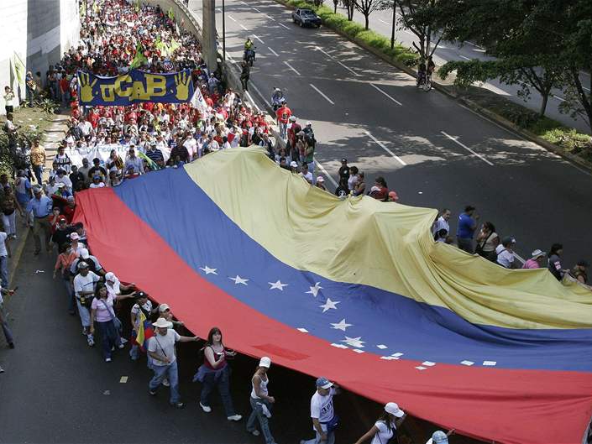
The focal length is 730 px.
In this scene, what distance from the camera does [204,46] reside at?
35.4 m

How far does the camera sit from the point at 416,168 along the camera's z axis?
880 inches

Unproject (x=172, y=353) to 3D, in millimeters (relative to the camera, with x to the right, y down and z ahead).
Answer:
(-1736, 1854, 10312)

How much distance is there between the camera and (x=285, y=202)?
47.9ft

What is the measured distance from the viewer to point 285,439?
32.2ft

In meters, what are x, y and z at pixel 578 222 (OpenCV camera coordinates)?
(7.13, 0.02, 18.35)

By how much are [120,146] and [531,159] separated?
42.5 feet

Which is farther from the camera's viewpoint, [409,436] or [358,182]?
[358,182]

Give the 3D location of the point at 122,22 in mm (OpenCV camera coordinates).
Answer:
(-11188, -12867, 47256)

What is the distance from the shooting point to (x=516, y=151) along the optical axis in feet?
80.1

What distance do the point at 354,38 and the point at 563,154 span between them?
21303 mm

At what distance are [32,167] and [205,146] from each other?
459cm

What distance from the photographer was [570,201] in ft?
65.1

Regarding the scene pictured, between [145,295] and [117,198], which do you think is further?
[117,198]

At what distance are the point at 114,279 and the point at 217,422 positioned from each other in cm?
311

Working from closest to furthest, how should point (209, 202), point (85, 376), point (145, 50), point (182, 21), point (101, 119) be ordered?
point (85, 376)
point (209, 202)
point (101, 119)
point (145, 50)
point (182, 21)

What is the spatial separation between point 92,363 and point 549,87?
2014cm

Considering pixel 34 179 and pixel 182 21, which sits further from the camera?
pixel 182 21

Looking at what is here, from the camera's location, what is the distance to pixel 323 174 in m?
21.6

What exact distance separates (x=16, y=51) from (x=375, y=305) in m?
22.9

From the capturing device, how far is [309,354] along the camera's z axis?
32.5ft

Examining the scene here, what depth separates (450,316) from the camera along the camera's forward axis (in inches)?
420

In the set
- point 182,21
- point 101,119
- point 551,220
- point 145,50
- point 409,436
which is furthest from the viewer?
point 182,21
